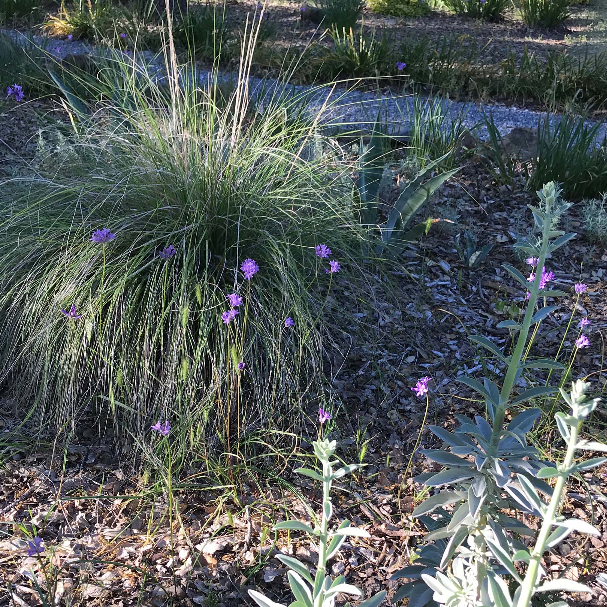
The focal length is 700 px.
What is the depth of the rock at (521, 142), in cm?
433.6
